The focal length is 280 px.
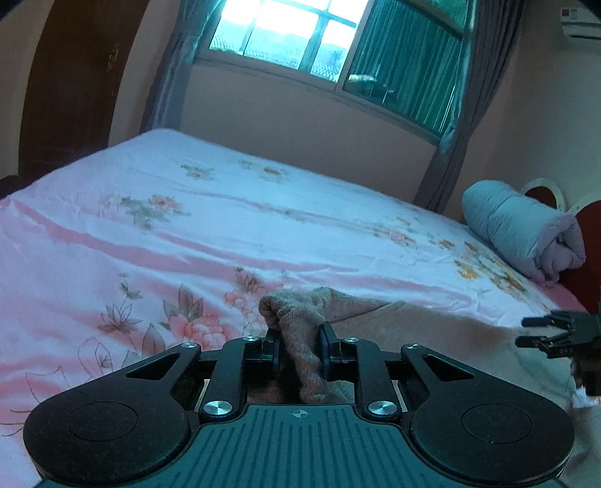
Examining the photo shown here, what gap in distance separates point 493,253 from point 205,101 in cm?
149.6

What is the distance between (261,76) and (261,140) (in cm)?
34.7

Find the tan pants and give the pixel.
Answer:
(300, 311)

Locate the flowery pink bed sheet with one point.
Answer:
(187,233)

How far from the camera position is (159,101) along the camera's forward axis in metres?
1.03

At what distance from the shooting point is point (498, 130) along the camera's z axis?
1.48 m

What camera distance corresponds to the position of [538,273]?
0.82 metres

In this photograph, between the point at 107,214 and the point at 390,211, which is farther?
the point at 390,211

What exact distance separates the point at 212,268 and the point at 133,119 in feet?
4.43

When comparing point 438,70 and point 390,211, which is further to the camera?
point 438,70

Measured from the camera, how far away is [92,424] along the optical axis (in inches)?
1.71

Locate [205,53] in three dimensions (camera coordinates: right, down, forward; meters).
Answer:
(-0.477, -1.044, 1.074)

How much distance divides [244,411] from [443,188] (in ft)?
5.96

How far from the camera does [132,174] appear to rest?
39.9 centimetres

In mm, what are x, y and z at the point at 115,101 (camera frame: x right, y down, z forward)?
(-965, -831, 1060)

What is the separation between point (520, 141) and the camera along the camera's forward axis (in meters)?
1.31

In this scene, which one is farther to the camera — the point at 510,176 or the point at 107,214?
the point at 510,176

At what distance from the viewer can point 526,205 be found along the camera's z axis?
2.804 feet

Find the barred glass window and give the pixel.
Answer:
(300,33)

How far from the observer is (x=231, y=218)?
0.38 m
